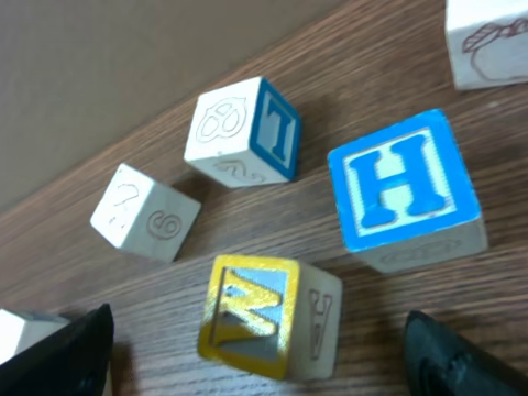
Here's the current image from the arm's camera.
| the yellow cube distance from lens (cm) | 10 |
